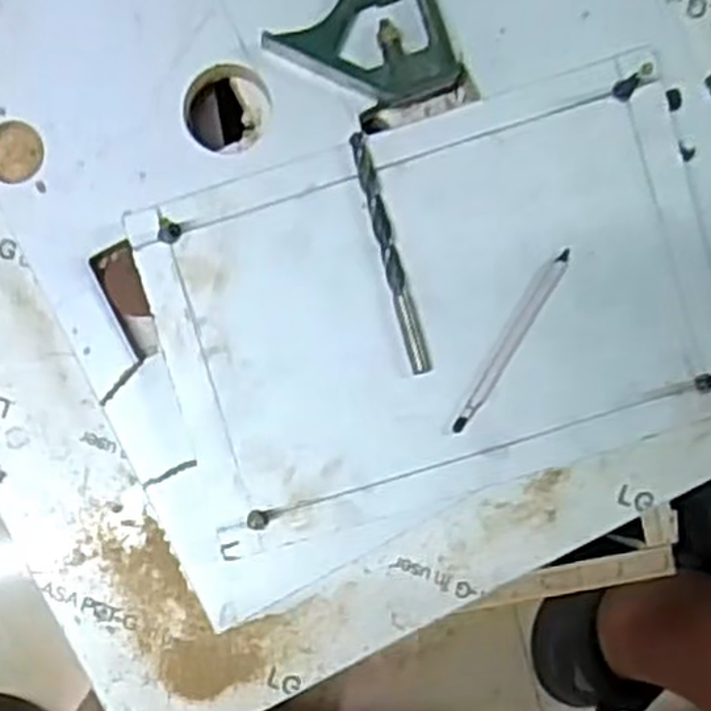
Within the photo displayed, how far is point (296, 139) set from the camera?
559 millimetres

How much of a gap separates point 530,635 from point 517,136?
0.418 metres

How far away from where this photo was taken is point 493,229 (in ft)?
1.802

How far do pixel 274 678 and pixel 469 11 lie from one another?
0.396 m

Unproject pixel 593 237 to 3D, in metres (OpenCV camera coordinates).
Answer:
(0.125, -0.060, 0.548)

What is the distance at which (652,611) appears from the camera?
629 millimetres

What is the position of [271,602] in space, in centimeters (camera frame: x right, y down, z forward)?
(-4.8, 14.5, 54.2)

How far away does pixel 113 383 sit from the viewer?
53.9 cm

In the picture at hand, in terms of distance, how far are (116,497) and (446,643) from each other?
0.345 meters

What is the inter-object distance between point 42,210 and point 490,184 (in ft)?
0.820

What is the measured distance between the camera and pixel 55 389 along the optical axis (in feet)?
1.819

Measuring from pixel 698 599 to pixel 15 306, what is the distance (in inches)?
17.31

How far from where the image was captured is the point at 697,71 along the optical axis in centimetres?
58.8

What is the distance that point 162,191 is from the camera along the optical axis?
21.66 inches

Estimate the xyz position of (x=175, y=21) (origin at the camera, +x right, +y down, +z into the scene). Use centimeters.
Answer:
(-10.3, -18.6, 56.3)

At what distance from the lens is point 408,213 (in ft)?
1.787

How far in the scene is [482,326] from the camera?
543 mm

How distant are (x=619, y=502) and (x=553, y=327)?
11.8 centimetres
